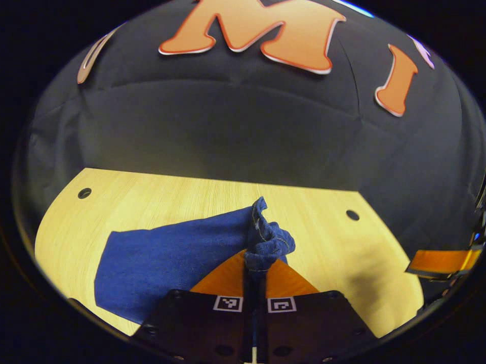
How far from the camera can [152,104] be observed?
0.288 metres

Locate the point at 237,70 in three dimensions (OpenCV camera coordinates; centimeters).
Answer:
(-1.6, -24.8, 24.8)

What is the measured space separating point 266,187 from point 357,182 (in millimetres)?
356

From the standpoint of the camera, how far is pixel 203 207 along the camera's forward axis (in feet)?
1.225

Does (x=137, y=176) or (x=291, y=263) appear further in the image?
(x=137, y=176)

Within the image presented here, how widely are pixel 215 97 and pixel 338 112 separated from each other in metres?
0.284

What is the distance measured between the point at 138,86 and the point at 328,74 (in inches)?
16.44

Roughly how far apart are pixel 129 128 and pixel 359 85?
57.3 centimetres

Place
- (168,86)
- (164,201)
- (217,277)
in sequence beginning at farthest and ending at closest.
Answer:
(164,201)
(168,86)
(217,277)

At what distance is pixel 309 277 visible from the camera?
0.772 ft

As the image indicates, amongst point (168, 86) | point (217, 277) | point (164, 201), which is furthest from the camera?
point (164, 201)

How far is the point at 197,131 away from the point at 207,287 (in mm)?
351

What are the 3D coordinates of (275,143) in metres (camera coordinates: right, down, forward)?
(0.079, -0.108, 0.380)

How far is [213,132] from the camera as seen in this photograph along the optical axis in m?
0.355

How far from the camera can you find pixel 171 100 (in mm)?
287

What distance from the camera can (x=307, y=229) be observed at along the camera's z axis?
1.140ft

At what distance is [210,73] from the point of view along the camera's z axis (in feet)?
0.818

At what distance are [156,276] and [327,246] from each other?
34.5cm

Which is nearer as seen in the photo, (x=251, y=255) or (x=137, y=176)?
(x=251, y=255)

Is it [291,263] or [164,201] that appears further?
[164,201]

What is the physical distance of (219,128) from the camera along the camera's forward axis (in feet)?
1.148

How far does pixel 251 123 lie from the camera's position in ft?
1.118

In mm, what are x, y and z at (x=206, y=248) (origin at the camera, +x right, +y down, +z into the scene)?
(-58, 114, 220)
